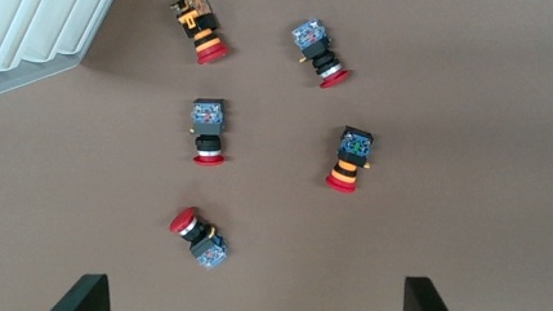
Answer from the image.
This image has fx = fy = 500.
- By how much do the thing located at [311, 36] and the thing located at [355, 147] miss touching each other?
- Approximately 2.2 inches
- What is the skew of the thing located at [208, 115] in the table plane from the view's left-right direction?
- Approximately 88°
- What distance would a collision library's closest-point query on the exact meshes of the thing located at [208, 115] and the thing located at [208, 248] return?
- Approximately 2.3 inches
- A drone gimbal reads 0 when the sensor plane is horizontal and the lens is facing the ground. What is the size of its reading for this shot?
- Approximately 19°
